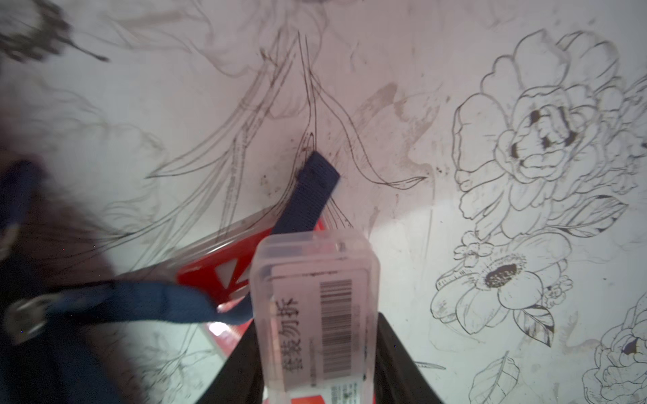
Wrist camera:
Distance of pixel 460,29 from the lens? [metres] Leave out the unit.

0.112

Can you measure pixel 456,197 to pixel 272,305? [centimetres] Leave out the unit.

11.8

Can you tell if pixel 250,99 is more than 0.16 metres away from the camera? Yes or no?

no

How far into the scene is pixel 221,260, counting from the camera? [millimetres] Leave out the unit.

119

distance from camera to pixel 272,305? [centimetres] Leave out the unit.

6.9

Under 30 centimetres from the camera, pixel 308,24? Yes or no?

yes

